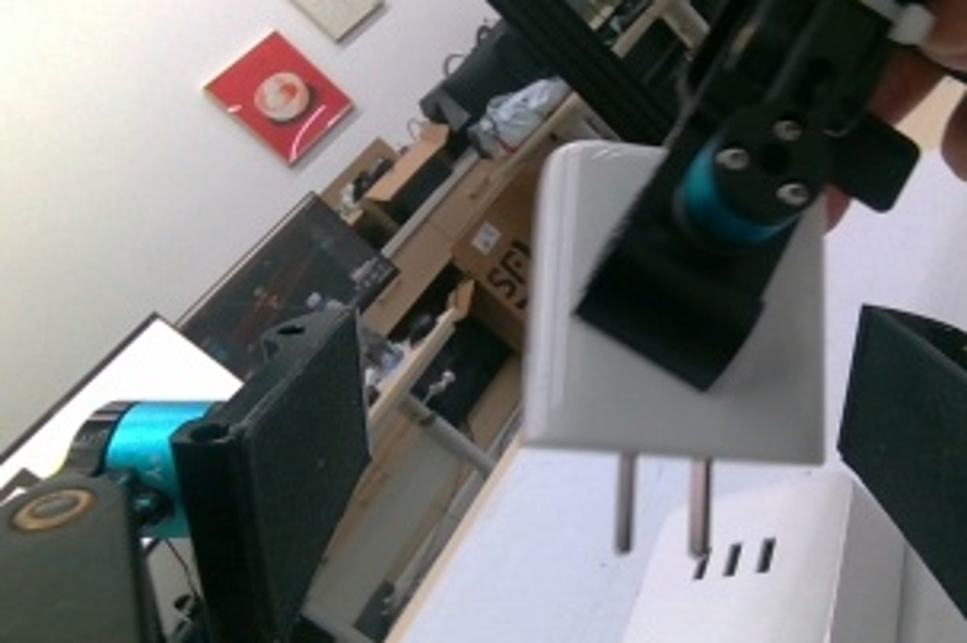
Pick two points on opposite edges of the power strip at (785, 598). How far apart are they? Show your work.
Physical size ~ 8.7 cm
Edges: (640, 598), (898, 598)
Size in pixels = 898 - 640 = 258 px
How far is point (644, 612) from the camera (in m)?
0.246
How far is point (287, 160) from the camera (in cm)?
339.3
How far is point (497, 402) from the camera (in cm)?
291.5
